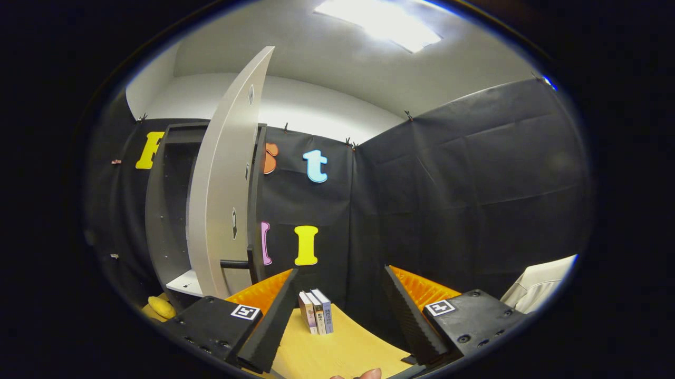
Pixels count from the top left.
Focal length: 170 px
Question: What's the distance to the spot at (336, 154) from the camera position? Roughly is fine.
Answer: 125 cm.

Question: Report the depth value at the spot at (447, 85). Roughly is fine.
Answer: 129 cm.

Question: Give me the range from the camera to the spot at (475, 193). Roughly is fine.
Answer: 49 cm.

